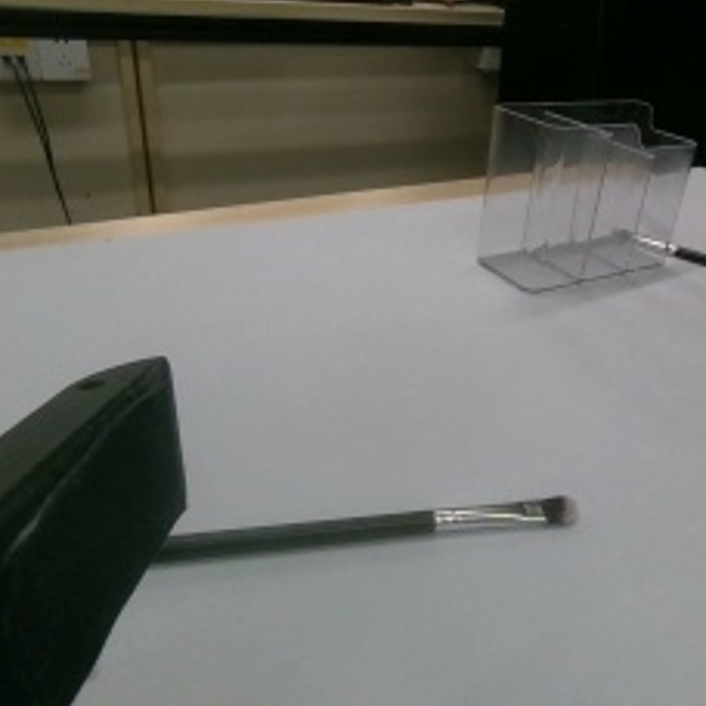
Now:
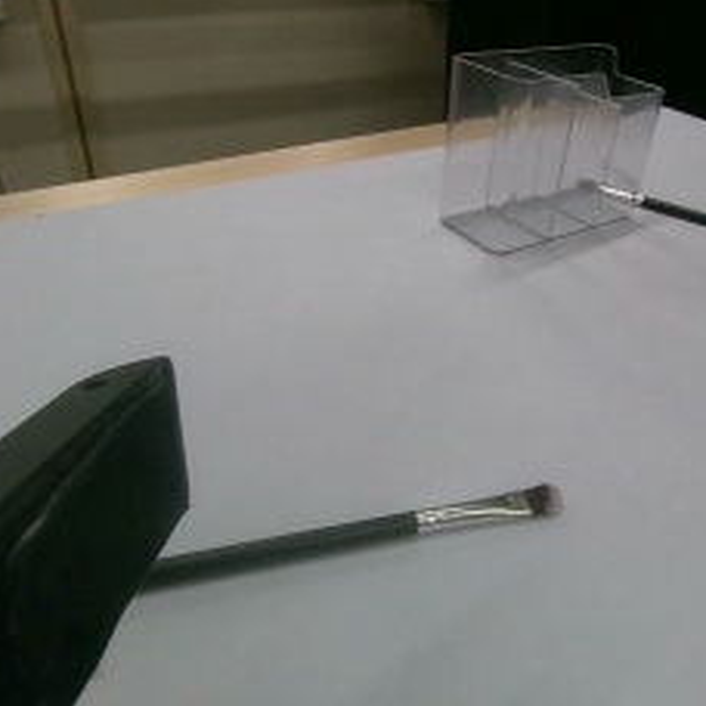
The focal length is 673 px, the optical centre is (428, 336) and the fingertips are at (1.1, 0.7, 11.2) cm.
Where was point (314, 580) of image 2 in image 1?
[329, 566]
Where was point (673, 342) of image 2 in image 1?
[697, 377]
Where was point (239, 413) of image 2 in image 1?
[265, 417]
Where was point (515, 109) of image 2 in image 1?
[551, 157]
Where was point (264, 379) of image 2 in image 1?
[291, 389]
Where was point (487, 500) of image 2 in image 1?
[504, 505]
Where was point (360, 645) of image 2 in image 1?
[369, 627]
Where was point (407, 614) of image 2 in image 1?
[417, 603]
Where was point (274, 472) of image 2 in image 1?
[296, 468]
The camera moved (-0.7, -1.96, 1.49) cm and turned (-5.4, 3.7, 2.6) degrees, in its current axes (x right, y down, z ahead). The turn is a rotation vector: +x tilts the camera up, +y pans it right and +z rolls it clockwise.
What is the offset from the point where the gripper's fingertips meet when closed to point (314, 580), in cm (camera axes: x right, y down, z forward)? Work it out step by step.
Match in image 1: (329, 566)
Lens distortion: small
Corrected for the turn = (329, 566) rotated by (5.4, -3.7, -2.6) degrees = (296, 504)
Shift in y = 504 − 580 = -76 px
Pixels from centre = 504 − 336 = 168 px
Depth = (focal length × move down − pixels from centre × move ahead) / shift = (673 × (-1.96) − 168 × 1.49) / (-76) = (-1319.08 − 250.32) / (-76) = -1569.4 / (-76) = 20.7 cm
Right of the camera = (x − centre x) × depth / focal length = (314 − 428) × 20.7 / 673 = -3.5 cm
Down from the camera = (y − centre y) × depth / focal length = (580 − 336) × 20.7 / 673 = 7.5 cm
From the fingertips = (right, down, depth) − fingertips = (-3.5, 7.5, 20.7) − (1.1, 0.7, 11.2) = (-4.6, 6.8, 9.5) cm
Would closing now pinch that exact spot? no
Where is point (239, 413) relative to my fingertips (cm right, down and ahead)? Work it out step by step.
Match in image 1: (265, 417)
Lens distortion: small
Corrected for the turn = (265, 417) rotated by (5.4, -3.7, -2.6) degrees = (222, 362)
Shift in y = 362 − 413 = -51 px
Pixels from centre = 362 − 336 = 26 px
Depth = (focal length × move down − pixels from centre × move ahead) / shift = (673 × (-1.96) − 26 × 1.49) / (-51) = (-1319.08 − 38.74) / (-51) = -1357.82 / (-51) = 26.6 cm
Right of the camera = (x − centre x) × depth / focal length = (239 − 428) × 26.6 / 673 = -7.5 cm
Down from the camera = (y − centre y) × depth / focal length = (413 − 336) × 26.6 / 673 = 3.0 cm
From the fingertips = (right, down, depth) − fingertips = (-7.5, 3.0, 26.6) − (1.1, 0.7, 11.2) = (-8.6, 2.3, 15.4) cm
Would closing now pinch that exact spot? no
